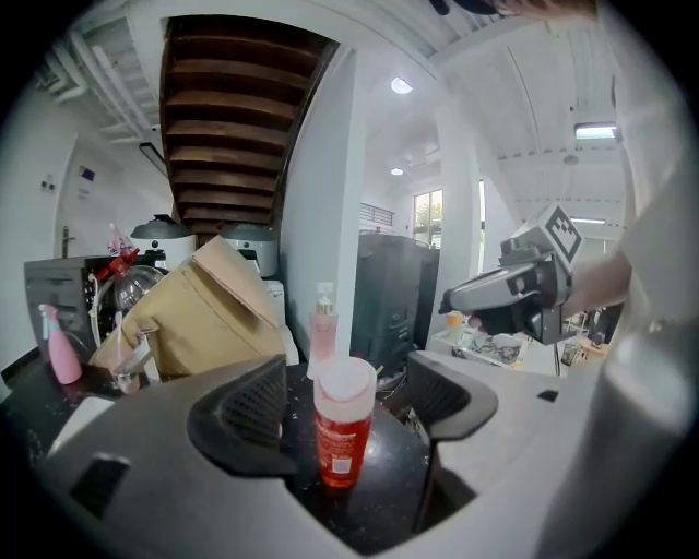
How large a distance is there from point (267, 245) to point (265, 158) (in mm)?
998

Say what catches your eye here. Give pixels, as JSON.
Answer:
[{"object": "bottle", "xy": [342, 424]}, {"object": "white cap", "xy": [344, 379]}]

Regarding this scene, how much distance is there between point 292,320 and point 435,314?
1.35 metres

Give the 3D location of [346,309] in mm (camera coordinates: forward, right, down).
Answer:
(770, -5, 161)

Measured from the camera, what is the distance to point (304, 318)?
1.22m

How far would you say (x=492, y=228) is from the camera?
12.666 feet

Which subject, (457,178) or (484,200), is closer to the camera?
(457,178)

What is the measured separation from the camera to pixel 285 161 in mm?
1467

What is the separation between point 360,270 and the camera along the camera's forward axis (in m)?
0.94

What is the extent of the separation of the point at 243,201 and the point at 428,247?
2105mm

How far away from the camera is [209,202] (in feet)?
4.99

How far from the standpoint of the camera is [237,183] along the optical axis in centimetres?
149.1

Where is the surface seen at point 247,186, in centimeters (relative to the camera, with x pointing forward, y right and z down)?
(154.9, -113.1, -101.2)

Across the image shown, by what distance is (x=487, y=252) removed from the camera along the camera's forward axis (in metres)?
4.04

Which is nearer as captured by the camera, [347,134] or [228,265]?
[228,265]

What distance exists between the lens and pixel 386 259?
3.089 feet

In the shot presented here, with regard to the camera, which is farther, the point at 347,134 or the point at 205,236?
the point at 205,236

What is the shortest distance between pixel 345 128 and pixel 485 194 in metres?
5.58
